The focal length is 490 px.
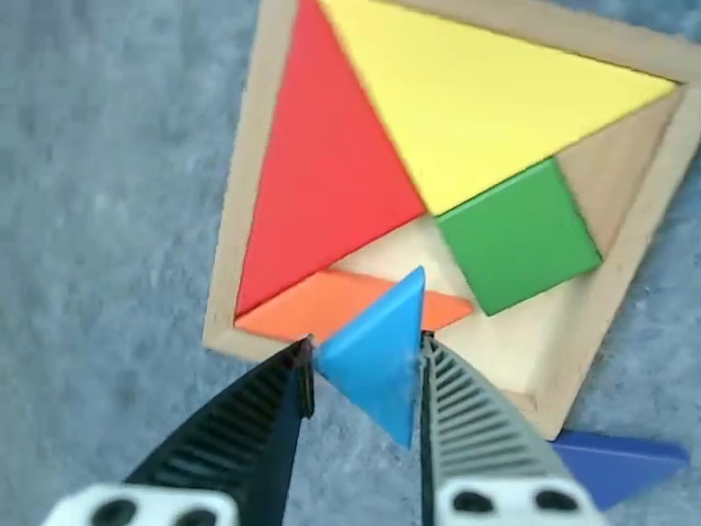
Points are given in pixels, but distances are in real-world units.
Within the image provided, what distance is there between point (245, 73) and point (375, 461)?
0.14 metres

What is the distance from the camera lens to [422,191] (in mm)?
136

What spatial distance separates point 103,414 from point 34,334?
0.04 meters

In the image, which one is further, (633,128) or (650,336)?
(650,336)

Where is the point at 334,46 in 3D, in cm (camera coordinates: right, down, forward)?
(-0.4, -5.5, 12.6)

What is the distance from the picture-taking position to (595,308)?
0.14m

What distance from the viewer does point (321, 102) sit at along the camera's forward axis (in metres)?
0.13

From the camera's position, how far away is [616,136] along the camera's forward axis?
0.13 m

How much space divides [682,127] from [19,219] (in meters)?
0.20

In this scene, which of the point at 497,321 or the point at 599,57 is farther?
the point at 497,321

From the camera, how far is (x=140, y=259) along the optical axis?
0.537ft

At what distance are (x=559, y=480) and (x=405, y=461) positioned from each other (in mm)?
108

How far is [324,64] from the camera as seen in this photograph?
0.418 feet

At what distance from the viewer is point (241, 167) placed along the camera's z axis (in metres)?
0.14

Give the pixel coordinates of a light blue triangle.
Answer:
(378, 351)

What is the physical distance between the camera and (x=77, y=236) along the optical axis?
0.16 m

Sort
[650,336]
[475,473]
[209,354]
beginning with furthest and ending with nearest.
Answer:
[209,354] > [650,336] > [475,473]

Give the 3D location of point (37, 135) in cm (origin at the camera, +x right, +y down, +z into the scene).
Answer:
(-9.7, -3.9, 15.3)
